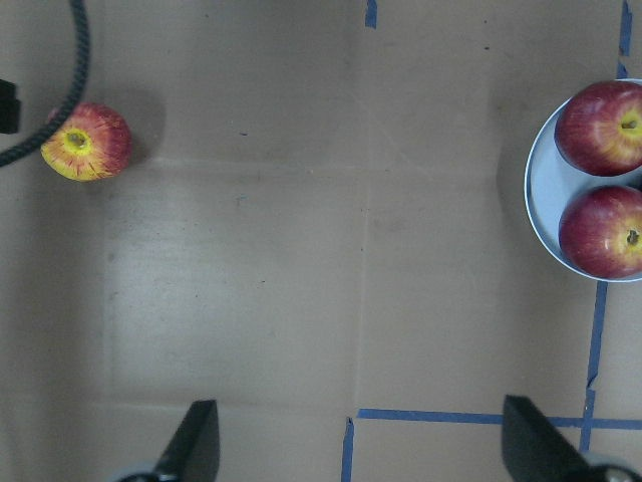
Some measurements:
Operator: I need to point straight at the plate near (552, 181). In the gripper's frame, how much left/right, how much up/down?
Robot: 199 millimeters to the right, 86 millimeters up
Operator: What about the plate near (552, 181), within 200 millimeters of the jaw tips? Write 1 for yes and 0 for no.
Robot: 0
